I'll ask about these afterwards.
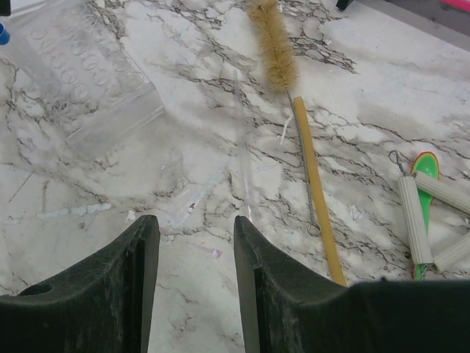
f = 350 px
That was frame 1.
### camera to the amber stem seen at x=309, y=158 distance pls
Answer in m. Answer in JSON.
{"result_m": 0.259}

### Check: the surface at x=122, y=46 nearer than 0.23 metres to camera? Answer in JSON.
{"result": false}

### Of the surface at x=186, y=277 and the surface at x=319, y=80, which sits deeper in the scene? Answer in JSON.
{"result": "surface at x=319, y=80"}

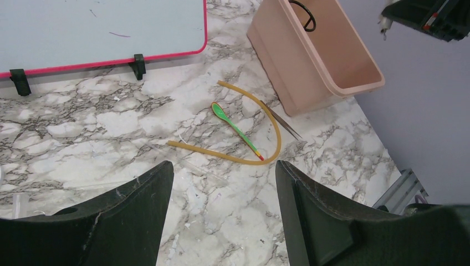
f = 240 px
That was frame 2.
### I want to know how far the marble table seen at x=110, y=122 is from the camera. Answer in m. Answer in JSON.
{"result_m": 0.355}

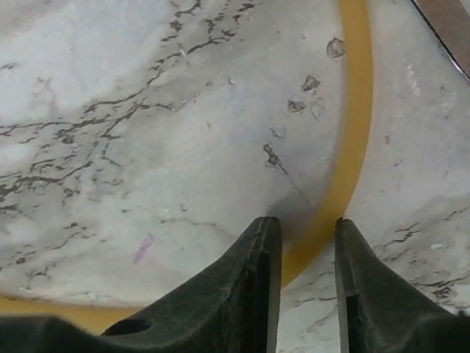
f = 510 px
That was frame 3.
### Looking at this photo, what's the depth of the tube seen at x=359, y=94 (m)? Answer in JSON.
{"result_m": 0.134}

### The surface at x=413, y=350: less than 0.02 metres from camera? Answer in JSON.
{"result": false}

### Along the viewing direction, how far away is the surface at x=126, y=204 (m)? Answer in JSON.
{"result_m": 0.156}

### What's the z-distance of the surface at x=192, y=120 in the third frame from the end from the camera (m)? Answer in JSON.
{"result_m": 0.277}

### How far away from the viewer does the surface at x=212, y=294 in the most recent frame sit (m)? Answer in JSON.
{"result_m": 0.090}

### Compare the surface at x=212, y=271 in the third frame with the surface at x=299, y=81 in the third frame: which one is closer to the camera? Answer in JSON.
{"result": "surface at x=212, y=271 in the third frame"}

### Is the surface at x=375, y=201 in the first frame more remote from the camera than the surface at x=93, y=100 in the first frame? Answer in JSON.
{"result": false}

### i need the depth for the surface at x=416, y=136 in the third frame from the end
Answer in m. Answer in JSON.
{"result_m": 0.265}

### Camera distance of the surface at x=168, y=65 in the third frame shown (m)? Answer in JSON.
{"result_m": 0.138}

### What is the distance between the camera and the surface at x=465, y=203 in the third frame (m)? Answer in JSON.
{"result_m": 0.143}

